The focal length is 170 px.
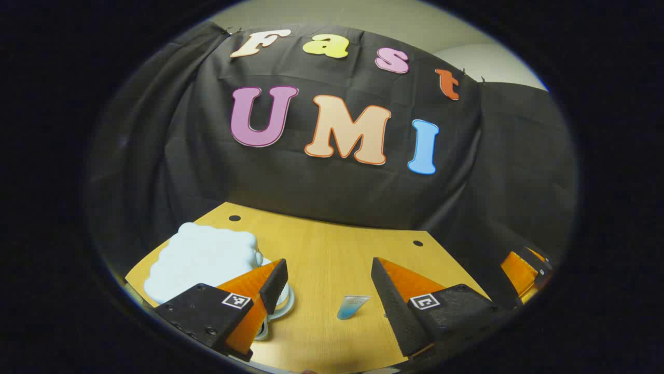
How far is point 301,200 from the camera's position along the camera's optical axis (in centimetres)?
70.8

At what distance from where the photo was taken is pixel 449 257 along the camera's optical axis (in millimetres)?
575

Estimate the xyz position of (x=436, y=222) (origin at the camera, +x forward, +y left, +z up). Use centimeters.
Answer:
(73.0, -54.7, -18.9)

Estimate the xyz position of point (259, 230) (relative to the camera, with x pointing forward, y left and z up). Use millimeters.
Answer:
(591, 284, -177)

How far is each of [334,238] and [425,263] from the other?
39.7 cm

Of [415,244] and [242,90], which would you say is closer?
[242,90]

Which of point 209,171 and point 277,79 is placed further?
point 209,171

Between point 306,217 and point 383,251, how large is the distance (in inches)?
14.78

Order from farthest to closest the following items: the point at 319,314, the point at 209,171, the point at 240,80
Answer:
the point at 209,171 > the point at 240,80 > the point at 319,314

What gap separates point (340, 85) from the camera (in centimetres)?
53.8

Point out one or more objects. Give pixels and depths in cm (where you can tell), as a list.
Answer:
- bare light-wood table (332, 259): 51.3 cm
- pale suitcase (202, 259)

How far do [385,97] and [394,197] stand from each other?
499 millimetres

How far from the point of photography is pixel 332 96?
1.814 ft

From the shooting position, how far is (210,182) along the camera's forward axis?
2.190ft

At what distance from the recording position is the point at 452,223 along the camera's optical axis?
0.654 meters

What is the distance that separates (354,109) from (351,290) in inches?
27.95

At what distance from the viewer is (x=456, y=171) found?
0.669m

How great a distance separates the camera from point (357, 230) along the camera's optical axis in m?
0.722
